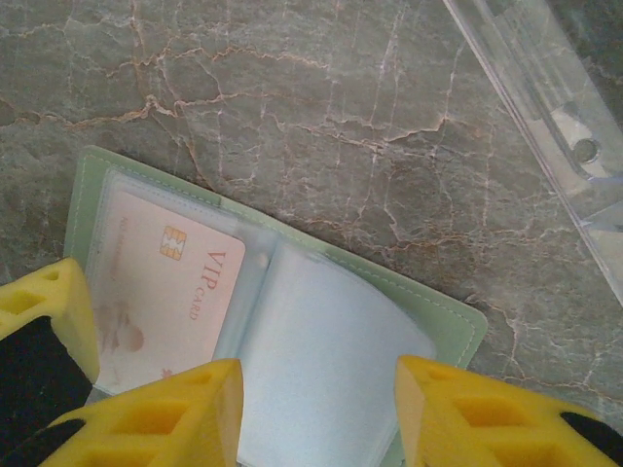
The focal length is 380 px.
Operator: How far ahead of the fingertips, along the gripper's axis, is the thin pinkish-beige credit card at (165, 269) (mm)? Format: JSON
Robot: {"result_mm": 53}
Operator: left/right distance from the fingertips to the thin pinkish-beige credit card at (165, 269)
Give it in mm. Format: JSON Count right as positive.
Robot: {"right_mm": -57}
